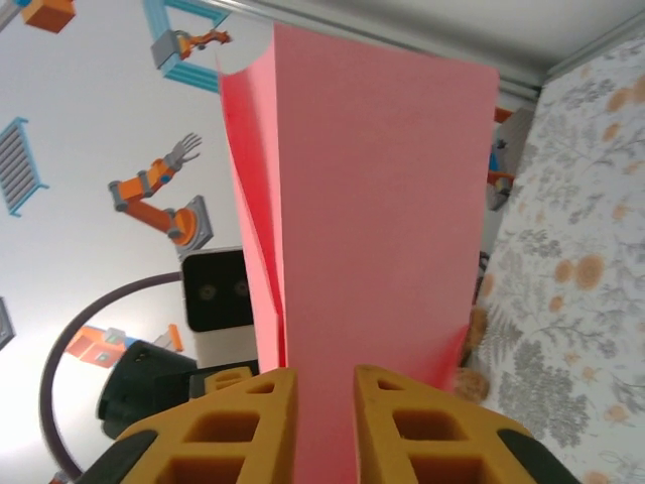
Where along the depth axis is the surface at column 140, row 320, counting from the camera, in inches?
Around 28.5 in.
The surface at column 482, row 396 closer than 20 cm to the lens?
no
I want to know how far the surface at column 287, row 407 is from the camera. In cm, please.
Its depth is about 7.5 cm.
